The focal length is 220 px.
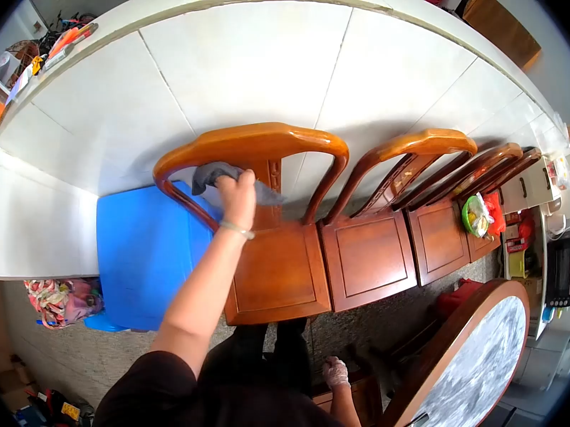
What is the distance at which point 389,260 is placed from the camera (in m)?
0.852

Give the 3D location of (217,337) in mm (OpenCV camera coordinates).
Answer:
(-417, 777, 1157)

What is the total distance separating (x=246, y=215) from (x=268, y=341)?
1121mm

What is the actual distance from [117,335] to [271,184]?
1752mm

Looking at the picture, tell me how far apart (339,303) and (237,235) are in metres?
0.653

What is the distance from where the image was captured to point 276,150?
14.27 inches

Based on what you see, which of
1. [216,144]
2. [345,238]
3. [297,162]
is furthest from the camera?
[345,238]

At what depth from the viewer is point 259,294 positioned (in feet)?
2.582

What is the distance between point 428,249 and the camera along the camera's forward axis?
875mm

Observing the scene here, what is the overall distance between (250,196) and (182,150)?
13.8 cm

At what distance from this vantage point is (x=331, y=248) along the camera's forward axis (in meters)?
0.851

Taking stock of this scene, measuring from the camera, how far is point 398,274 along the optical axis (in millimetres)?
835

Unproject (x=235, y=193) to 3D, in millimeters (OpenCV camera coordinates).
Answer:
(-75, -31, 329)

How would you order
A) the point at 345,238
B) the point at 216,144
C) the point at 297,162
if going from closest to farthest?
the point at 216,144 → the point at 297,162 → the point at 345,238

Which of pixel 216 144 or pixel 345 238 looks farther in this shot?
pixel 345 238

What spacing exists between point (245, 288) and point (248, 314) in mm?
112

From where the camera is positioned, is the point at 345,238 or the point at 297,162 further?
the point at 345,238

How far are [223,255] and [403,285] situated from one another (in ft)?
2.794

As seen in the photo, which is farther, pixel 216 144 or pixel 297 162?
pixel 297 162

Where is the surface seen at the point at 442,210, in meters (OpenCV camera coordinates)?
(0.820, -0.013, 0.918)

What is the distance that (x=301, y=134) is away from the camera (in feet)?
1.092

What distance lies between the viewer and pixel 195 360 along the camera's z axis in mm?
245

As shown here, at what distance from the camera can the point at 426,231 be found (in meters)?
0.892
